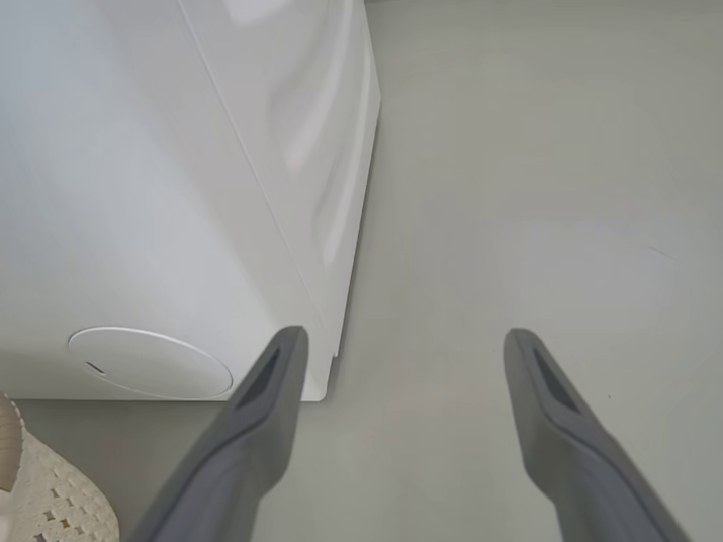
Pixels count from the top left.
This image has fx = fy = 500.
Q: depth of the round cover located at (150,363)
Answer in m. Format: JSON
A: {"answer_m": 0.344}
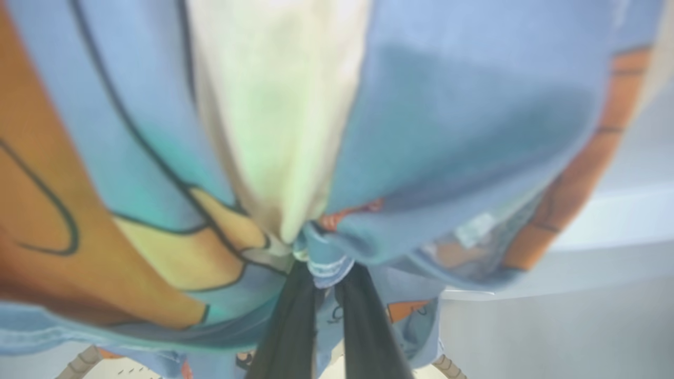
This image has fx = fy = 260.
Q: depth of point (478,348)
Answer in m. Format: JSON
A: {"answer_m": 0.346}
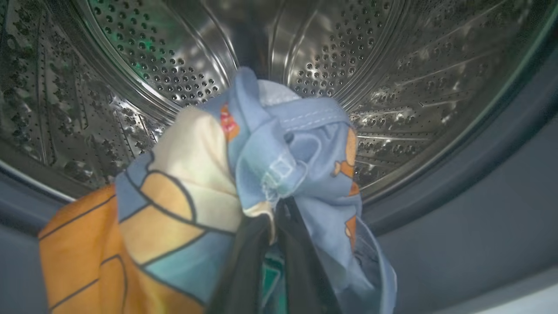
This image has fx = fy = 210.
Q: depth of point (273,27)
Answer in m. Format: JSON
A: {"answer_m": 0.323}
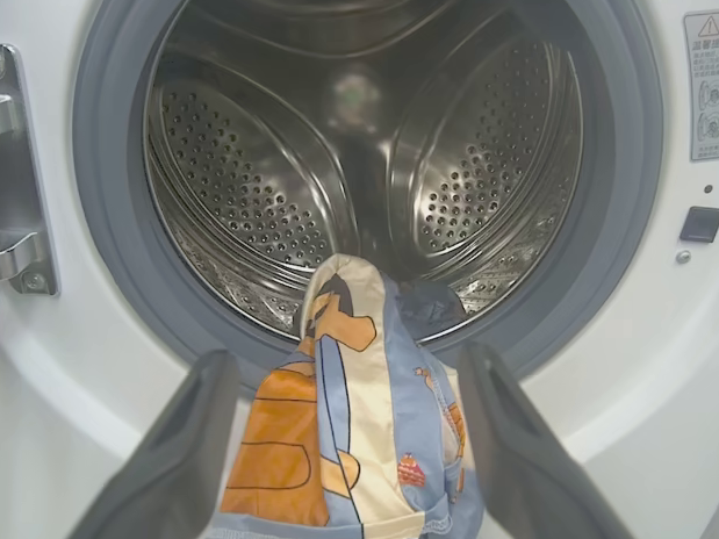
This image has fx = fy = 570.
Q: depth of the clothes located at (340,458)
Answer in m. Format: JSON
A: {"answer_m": 0.352}
